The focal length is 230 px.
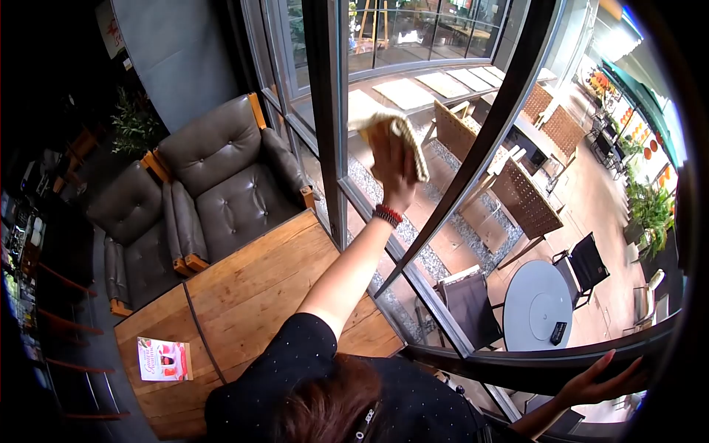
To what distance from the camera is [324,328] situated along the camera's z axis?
0.962ft

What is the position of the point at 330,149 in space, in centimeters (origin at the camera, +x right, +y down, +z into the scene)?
(-4.3, -20.0, 64.1)

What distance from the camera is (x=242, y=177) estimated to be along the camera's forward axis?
4.063 feet

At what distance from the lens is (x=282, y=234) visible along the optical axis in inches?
32.70

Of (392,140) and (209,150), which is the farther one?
(209,150)

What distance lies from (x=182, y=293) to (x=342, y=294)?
29.21 inches

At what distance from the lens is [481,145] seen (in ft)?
0.671

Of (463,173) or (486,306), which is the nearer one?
(463,173)

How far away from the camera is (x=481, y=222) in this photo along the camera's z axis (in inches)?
69.96

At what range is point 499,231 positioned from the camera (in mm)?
1776

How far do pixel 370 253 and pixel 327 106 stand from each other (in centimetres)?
36.5

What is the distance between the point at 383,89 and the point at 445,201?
5.979 feet

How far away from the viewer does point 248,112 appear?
101.2cm

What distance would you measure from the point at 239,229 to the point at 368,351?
0.833 meters

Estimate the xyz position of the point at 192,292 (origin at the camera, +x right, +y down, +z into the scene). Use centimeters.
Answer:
(-58.3, 28.2, 69.1)

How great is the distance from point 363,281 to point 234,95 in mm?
1223

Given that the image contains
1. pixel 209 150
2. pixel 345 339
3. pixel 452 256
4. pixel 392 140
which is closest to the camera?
pixel 392 140

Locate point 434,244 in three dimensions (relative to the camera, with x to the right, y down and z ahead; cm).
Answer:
(70.7, 20.8, 170.5)

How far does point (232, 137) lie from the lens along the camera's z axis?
1043 millimetres

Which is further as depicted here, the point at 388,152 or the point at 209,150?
the point at 209,150

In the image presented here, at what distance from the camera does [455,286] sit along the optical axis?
1.240 metres

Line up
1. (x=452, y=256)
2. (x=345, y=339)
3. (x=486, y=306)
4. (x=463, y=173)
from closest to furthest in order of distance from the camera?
(x=463, y=173)
(x=345, y=339)
(x=486, y=306)
(x=452, y=256)

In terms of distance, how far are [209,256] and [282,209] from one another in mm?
459
